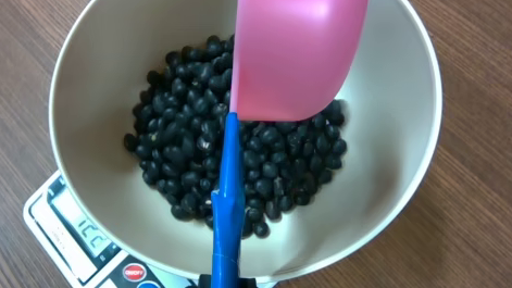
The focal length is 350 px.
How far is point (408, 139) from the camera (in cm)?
15.2
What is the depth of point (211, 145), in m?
0.187
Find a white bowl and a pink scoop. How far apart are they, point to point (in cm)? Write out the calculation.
White bowl: pixel (147, 16), depth ≈ 19.2 cm
Pink scoop: pixel (301, 15), depth ≈ 10.4 cm
Difference across the image ≈ 7.6 cm
Depth difference = 19.2 - 10.4 = 8.8 cm
Total distance = sqrt(difference across the image^2 + depth difference^2) = sqrt(7.6^2 + 8.8^2) = 11.6 cm
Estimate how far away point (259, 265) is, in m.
0.161
